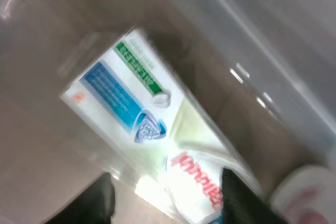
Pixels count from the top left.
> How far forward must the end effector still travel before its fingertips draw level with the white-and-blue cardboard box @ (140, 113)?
~2.8 centimetres.
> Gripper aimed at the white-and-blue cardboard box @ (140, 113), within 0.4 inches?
No.
